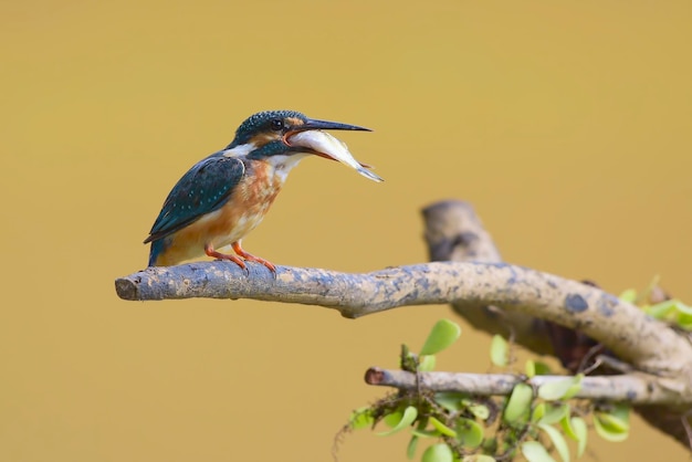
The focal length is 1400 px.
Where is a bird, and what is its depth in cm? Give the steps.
Position in the image: (241, 188)
Endpoints: (148, 263), (336, 122)
Size in pixels = sqrt((336 - 148)^2 + (263 - 122)^2) = 235 px
Actual size ≈ 10.7 cm
Depth = focal length * actual size / size in pixels = 1400 * 10.7 / 235 = 63.7 cm
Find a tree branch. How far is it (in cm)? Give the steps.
Position in the image: (426, 292)
Endpoints: (121, 279), (691, 349)
Size in pixels = sqrt((691 - 121)^2 + (349 - 279)^2) = 574 px
Actual size ≈ 31.1 cm
Depth = focal length * actual size / size in pixels = 1400 * 31.1 / 574 = 75.9 cm
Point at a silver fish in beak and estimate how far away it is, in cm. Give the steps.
Position in the image: (328, 149)
Endpoints: (290, 134), (383, 180)
Size in pixels = sqrt((383 - 290)^2 + (180 - 134)^2) = 104 px
Actual size ≈ 4.6 cm
Depth = focal length * actual size / size in pixels = 1400 * 4.6 / 104 = 61.9 cm
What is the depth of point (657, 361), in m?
0.833
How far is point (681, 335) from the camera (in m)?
0.854
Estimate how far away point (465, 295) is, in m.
0.764
